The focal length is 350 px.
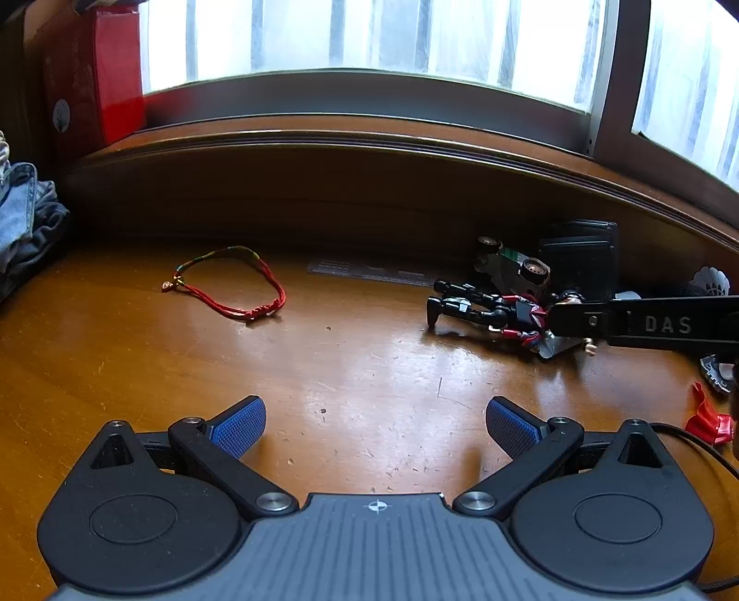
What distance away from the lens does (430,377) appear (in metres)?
0.191

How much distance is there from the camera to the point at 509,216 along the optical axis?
0.250 m

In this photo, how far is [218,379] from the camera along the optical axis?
178 millimetres

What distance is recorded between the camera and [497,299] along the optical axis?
0.214 metres

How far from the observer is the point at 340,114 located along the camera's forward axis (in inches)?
12.12

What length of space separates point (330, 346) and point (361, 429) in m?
0.059

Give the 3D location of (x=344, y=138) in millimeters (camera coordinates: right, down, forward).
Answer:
(-26, -134, 236)

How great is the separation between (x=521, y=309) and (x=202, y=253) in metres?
0.259

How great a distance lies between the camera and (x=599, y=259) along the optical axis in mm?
212

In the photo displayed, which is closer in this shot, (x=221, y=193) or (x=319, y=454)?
(x=319, y=454)

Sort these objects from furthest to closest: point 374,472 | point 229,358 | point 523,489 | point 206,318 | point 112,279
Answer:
point 112,279, point 206,318, point 229,358, point 374,472, point 523,489

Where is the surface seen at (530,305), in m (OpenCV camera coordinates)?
(0.098, -0.008, 0.210)

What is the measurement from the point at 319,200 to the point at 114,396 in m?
0.205

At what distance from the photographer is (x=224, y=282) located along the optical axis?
24.4cm

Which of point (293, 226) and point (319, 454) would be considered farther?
point (293, 226)

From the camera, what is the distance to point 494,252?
0.786 feet

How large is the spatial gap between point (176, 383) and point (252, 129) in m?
0.214

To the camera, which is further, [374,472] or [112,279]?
[112,279]

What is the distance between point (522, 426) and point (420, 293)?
15.2 centimetres

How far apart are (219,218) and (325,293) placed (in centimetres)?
13.2

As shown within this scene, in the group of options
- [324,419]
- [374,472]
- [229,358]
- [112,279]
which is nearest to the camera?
[374,472]

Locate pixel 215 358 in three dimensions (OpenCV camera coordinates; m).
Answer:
(-0.097, 0.025, 0.189)

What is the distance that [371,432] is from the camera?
0.162 metres
